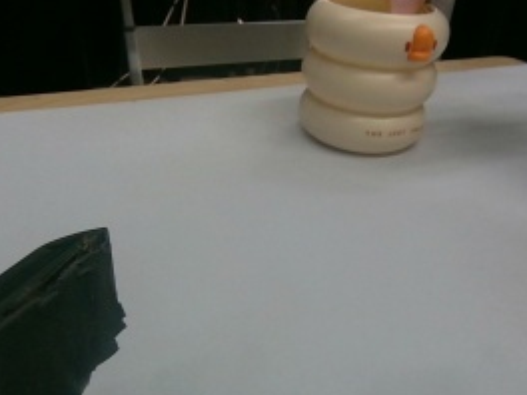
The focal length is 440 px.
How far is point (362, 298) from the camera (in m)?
0.211
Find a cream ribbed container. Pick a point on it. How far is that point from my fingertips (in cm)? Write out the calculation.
Where the fingertips would meet: pixel (324, 260), depth ≈ 11.4 cm
Cream ribbed container: pixel (376, 46), depth ≈ 28.2 cm
Ahead = object depth - fingertip depth = 28.2 - 11.4 = 16.8 cm
Right of the fingertips ≈ 4.8 cm
Down from the fingertips ≈ -12.8 cm
Distance = sqrt(ahead^2 + right^2 + down^2) = sqrt(16.8^2 + 4.8^2 + (-12.8)^2) = 21.7 cm
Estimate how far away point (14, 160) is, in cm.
29.6
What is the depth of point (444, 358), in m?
0.186
